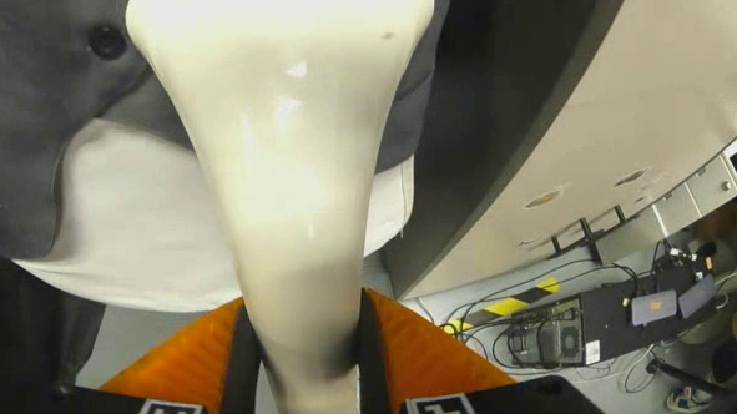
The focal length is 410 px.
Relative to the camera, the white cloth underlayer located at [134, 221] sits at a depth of 25 cm.
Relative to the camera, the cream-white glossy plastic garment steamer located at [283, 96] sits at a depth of 11 cm.
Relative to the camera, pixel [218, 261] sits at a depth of 32 cm.
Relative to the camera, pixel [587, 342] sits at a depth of 76 cm.
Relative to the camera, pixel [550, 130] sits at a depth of 21 cm.
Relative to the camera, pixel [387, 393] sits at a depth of 9 cm.
